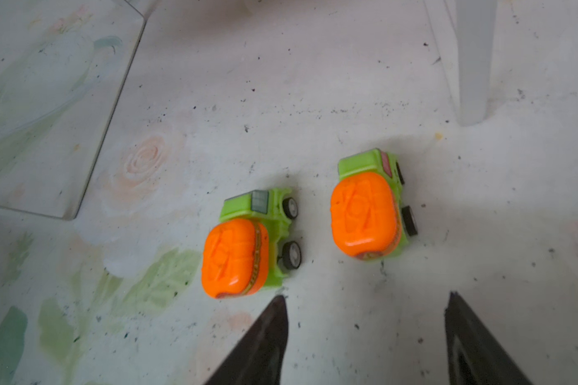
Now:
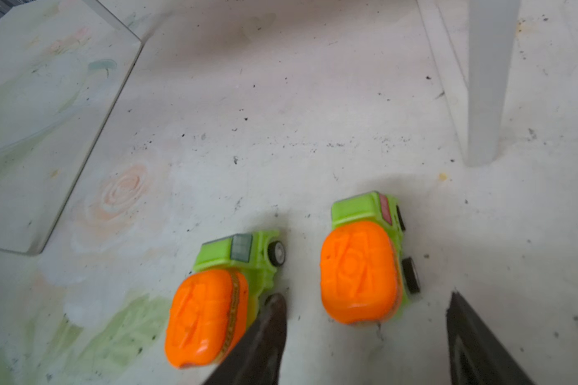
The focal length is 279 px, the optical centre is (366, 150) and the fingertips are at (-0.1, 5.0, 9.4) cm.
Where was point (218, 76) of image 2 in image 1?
[223, 49]
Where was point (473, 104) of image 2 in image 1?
[463, 66]
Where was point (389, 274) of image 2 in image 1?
[390, 215]
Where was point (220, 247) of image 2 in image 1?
[241, 201]
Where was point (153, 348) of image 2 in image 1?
[187, 291]
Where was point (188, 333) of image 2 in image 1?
[221, 268]
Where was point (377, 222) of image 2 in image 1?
[379, 173]
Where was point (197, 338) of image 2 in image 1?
[229, 272]
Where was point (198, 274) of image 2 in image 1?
[224, 223]
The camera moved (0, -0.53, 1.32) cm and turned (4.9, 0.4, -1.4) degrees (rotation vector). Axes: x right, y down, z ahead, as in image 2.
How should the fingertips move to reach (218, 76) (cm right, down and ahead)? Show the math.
Same point in image 1: (223, 49)
Lens distortion: small
Without the rotation = (223, 49) rotated by (-4.9, -0.4, 1.4) degrees = (227, 72)
Shift in x = 227 − 218 = 9 px, too small to triangulate
Estimated depth ≈ 22.7 cm
Right of the camera ≈ -12.0 cm
Down from the camera ≈ -5.7 cm
From the fingertips = (right, down, depth) − fingertips = (-12.0, -5.7, 22.7) − (-0.1, 5.0, 9.4) = (-11.9, -10.7, 13.3) cm
Between the fingers? no
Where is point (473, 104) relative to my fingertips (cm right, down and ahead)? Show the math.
Same point in image 1: (463, 66)
Lens distortion: small
Without the rotation = (463, 66) rotated by (-4.9, -0.4, 1.4) degrees = (460, 94)
Shift in x = 460 − 473 = -13 px
Pixels from centre = 460 − 366 = 94 px
Depth = (focal length × move right − pixels from centre × move ahead) / shift = (279 × 0 − 94 × 1.32) / (-13) = (0 − 124.08) / (-13) = -124.08 / (-13) = 9.5 cm
Right of the camera = (x − centre x) × depth / focal length = (473 − 366) × 9.5 / 279 = 3.6 cm
Down from the camera = (y − centre y) × depth / focal length = (104 − 150) × 9.5 / 279 = -1.6 cm
From the fingertips = (right, down, depth) − fingertips = (3.6, -1.6, 9.5) − (-0.1, 5.0, 9.4) = (3.7, -6.6, 0.1) cm
Between the fingers? no
